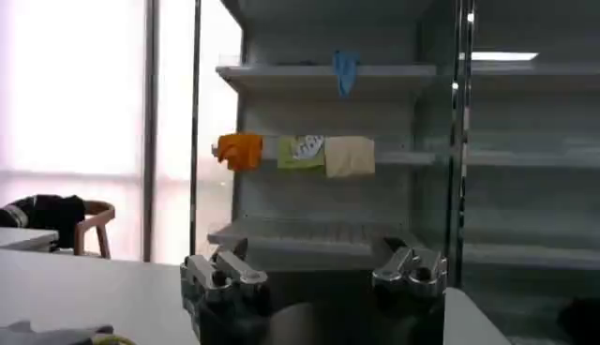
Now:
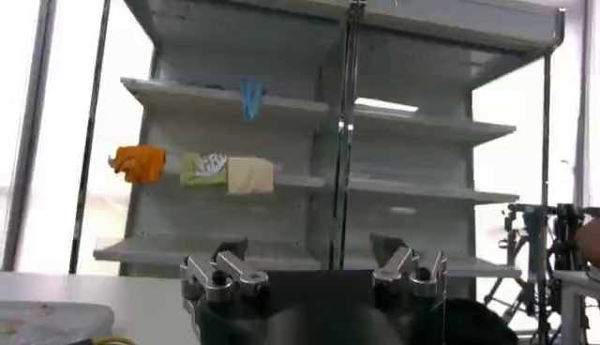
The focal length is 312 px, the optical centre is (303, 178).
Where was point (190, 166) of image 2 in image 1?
[287, 150]
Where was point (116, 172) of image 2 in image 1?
[220, 160]
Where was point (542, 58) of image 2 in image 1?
out of view
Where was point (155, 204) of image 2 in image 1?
[256, 189]
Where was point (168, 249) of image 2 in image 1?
[272, 234]
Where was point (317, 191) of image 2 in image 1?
[424, 168]
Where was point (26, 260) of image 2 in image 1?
[159, 239]
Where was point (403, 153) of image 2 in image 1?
[533, 114]
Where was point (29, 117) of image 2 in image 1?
[148, 115]
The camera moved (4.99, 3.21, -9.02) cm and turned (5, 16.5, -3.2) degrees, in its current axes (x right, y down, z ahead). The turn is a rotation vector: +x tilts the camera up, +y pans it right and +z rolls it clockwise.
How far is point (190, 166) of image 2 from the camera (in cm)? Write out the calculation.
Match in image 1: (287, 150)
Lens distortion: small
With the camera's turn undone = (287, 150) rotated by (-5, -16.5, 3.2) degrees = (194, 173)
Shift in y = 173 − 166 = 7 px, too small to triangulate
Depth ≈ 126.1 cm
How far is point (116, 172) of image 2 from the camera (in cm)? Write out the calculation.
Match in image 1: (220, 160)
Lens distortion: small
With the camera's turn undone = (220, 160) rotated by (-5, -16.5, 3.2) degrees = (113, 179)
Shift in y = 179 − 172 = 7 px, too small to triangulate
Depth ≈ 122.2 cm
